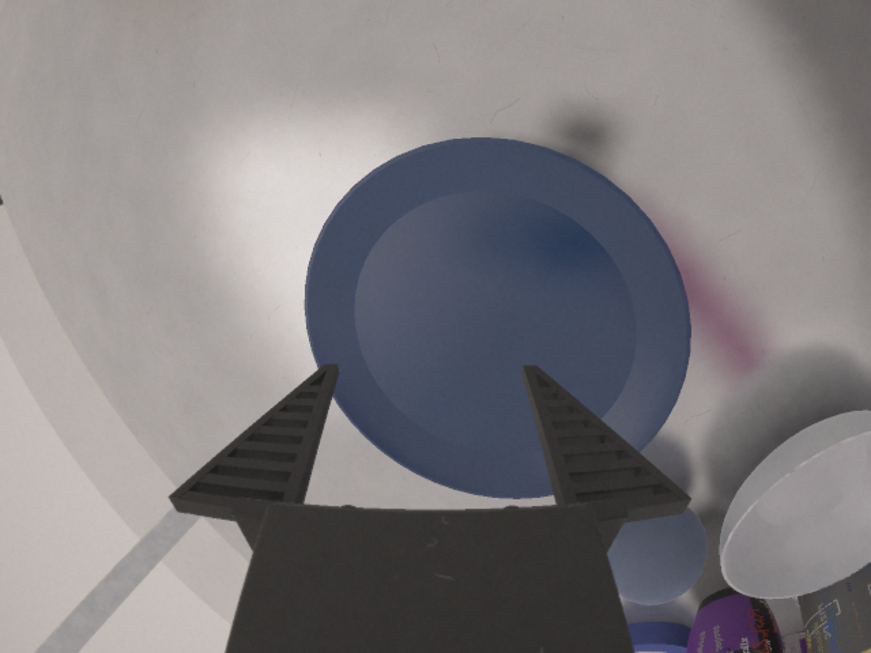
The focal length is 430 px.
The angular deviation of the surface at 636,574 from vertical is 54°.
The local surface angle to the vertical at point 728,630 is 8°.
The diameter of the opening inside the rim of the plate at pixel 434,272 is 0.201 meters.
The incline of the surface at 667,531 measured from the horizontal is 74°.
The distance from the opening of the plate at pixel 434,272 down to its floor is 0.014 meters.
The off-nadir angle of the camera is 31°.
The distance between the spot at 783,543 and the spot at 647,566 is 0.137 meters.
